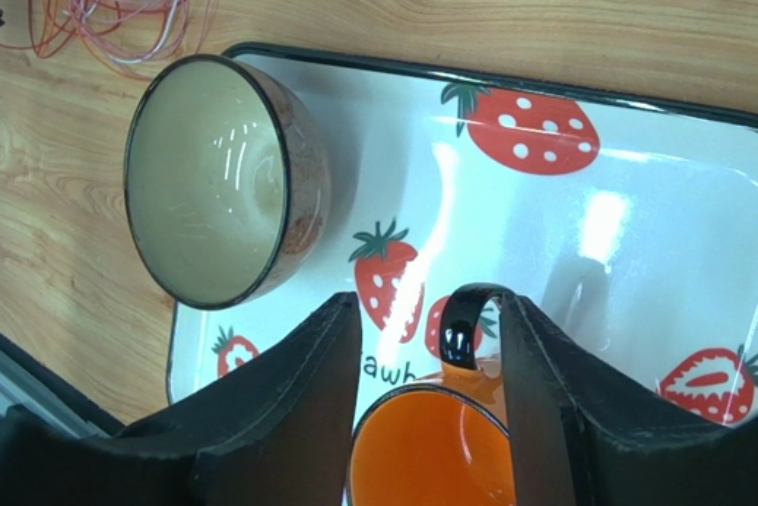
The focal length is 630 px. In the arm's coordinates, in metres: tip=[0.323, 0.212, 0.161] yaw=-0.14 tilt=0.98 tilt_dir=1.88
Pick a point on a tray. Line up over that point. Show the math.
Tray: at (674, 246)
Where the gripper would land: (613, 262)
Offset right in the picture: about 0.025 m
Offset up in the picture: about 0.008 m
Picture right, in the arm's axes = (cos(yaw), sin(yaw)) = (cos(-0.14), sin(-0.14)) = (0.990, -0.140)
Picture up, in the arm's axes = (-sin(yaw), cos(yaw)) = (0.140, 0.990)
Move = offset right * picture right + offset up * picture up = 0.025 * (0.990, -0.140) + 0.008 * (0.140, 0.990) = (0.026, 0.004) m
Target = tip + move = (0.323, 0.212) + (0.026, 0.004) = (0.349, 0.216) m
Length of the move = sqrt(0.026^2 + 0.004^2) = 0.026 m
Lined up before moving (within 0.02 m)? 0.026 >= 0.02, so no
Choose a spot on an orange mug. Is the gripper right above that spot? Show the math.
Orange mug: at (431, 487)
Where the gripper would land: (613, 262)
Offset right in the picture: about -0.067 m
Offset up in the picture: about -0.098 m
Picture right, in the arm's axes = (cos(yaw), sin(yaw)) = (cos(-0.14), sin(-0.14)) = (0.990, -0.140)
Picture up, in the arm's axes = (-sin(yaw), cos(yaw)) = (0.140, 0.990)
Move = offset right * picture right + offset up * picture up = -0.067 * (0.990, -0.140) + (-0.098) * (0.140, 0.990) = (-0.080, -0.088) m
Target = tip + move = (0.323, 0.212) + (-0.080, -0.088) = (0.243, 0.124) m
Length of the move = sqrt((-0.080)^2 + (-0.088)^2) = 0.119 m
Lined up (within 0.02 m)? 0.119 >= 0.02, so no
